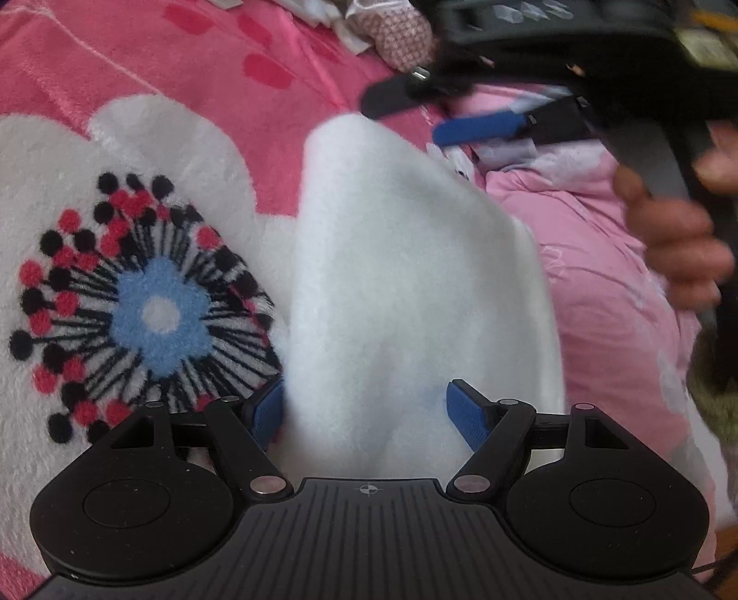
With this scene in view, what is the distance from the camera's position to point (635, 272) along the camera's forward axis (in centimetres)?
40.9

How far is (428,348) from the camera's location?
0.159 metres

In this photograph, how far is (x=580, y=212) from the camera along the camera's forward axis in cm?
45.3

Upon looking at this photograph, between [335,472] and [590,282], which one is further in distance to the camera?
[590,282]

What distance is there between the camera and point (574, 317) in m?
0.385

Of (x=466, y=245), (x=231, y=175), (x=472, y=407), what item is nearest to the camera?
(x=472, y=407)

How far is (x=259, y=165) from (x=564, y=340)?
393 mm

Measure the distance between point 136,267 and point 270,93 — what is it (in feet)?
0.563

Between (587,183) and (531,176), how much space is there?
0.314 feet

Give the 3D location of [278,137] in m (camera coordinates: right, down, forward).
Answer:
(-0.060, -0.108, 0.202)

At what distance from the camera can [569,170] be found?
433 millimetres

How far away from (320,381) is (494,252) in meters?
0.153

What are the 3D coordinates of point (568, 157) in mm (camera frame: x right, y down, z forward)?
(297, -220, 423)

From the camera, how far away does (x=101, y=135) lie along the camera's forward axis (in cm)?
10.7

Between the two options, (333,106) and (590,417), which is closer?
(590,417)

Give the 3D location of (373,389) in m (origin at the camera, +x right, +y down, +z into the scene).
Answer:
(0.001, 0.035, 0.139)

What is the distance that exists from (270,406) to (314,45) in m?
0.362

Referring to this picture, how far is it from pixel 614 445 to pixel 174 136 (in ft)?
0.712

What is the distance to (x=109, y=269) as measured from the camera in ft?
0.341

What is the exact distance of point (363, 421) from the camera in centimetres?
13.3

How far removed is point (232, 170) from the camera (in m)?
0.165

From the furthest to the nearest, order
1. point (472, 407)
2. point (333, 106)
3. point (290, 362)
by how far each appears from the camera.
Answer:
point (333, 106), point (290, 362), point (472, 407)

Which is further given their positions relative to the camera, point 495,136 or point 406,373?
point 495,136
